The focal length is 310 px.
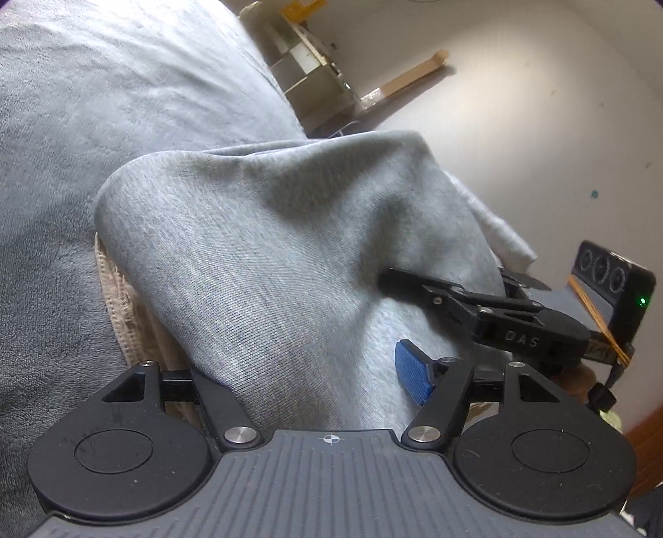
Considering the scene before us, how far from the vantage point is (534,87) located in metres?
1.327

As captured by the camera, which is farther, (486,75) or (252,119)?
(486,75)

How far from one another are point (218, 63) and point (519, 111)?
1665mm

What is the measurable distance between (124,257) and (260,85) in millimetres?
734

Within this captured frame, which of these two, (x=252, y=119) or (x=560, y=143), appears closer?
(x=252, y=119)

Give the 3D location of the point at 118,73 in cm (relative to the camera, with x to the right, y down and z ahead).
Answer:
(-24.0, -22.6, 23.2)

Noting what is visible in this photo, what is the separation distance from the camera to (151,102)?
0.886 ft

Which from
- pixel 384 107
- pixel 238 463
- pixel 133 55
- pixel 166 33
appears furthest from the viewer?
pixel 384 107

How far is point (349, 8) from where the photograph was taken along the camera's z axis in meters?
1.650

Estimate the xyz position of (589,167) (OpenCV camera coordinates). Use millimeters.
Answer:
(1424, -588, 1206)

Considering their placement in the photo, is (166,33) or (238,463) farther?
(166,33)

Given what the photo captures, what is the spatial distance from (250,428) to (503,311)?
0.152m

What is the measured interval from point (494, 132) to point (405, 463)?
186.6 cm

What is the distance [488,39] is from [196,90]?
2057mm

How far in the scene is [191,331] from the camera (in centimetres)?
8.8

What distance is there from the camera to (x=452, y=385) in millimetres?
81

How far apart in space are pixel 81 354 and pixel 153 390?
9.4 centimetres

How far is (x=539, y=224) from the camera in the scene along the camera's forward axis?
1.357 meters

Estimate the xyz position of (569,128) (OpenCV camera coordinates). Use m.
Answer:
(1.360, -0.832, 1.248)

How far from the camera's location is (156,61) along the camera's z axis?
1.006ft

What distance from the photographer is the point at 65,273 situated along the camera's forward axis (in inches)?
5.13

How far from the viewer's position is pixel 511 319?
0.496 feet

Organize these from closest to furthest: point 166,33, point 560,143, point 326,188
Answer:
point 326,188 < point 166,33 < point 560,143
